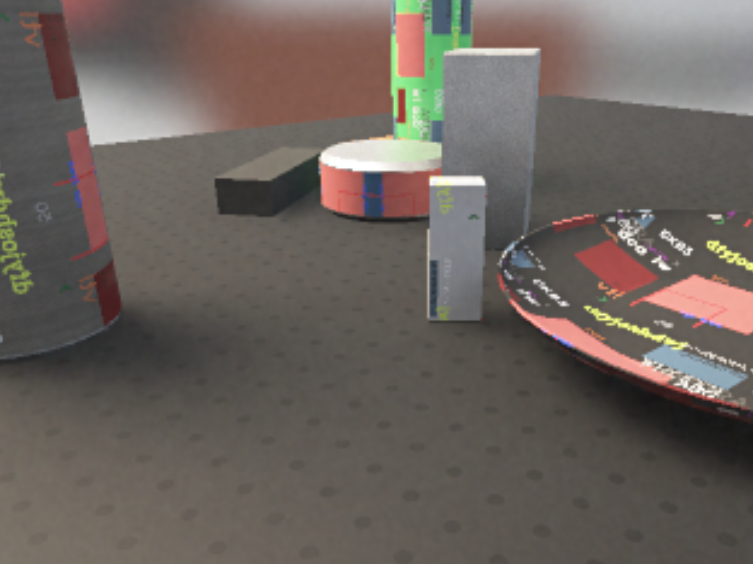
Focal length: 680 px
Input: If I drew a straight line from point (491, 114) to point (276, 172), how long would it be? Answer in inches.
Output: ~6.1 in
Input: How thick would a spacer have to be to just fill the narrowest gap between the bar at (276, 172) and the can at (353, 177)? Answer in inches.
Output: ~0.8 in
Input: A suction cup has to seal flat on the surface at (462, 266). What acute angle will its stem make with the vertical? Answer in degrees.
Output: ~90°
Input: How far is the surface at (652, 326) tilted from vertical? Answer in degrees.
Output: ~90°
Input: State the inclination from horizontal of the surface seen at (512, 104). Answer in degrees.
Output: ~90°
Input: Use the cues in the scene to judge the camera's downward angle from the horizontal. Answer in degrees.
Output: ~21°
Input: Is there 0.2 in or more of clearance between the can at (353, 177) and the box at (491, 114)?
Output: yes
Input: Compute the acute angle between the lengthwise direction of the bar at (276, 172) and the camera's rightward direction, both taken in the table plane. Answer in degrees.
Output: ~75°
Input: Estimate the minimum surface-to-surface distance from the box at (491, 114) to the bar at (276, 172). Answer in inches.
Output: ~4.3 in
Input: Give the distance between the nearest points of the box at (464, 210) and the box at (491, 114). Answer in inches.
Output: ~3.1 in
